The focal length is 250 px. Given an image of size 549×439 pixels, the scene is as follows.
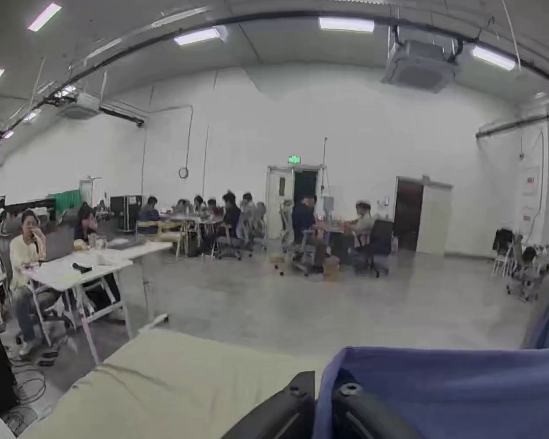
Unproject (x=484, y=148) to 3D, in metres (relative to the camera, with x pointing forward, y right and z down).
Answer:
(5.419, 5.926, -2.412)

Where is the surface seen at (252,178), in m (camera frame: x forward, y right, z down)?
(7.101, -0.634, -1.174)

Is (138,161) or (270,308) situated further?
(138,161)

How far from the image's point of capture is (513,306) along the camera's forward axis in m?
2.43

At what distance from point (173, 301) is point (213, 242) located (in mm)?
2157

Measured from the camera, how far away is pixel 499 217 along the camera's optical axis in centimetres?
536.8

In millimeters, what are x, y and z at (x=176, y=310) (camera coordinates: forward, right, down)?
(2500, -1105, 943)

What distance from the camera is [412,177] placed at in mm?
6086

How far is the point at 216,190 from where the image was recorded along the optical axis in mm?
7355

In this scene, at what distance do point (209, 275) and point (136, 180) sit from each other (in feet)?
20.12

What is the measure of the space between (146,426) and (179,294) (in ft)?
8.40

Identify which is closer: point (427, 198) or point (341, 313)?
point (341, 313)

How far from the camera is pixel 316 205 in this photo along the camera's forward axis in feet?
22.07

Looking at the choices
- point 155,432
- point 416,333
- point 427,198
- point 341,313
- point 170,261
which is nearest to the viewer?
point 155,432

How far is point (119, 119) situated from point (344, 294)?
32.182 ft

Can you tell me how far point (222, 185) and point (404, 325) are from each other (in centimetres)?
624.3

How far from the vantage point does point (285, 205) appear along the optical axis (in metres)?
3.96

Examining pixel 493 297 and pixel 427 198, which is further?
pixel 427 198

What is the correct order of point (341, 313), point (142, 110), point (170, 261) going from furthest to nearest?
point (142, 110) → point (170, 261) → point (341, 313)

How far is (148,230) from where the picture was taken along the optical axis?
4865mm

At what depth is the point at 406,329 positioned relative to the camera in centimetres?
212.4

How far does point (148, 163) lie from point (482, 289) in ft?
31.93

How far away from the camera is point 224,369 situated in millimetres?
878
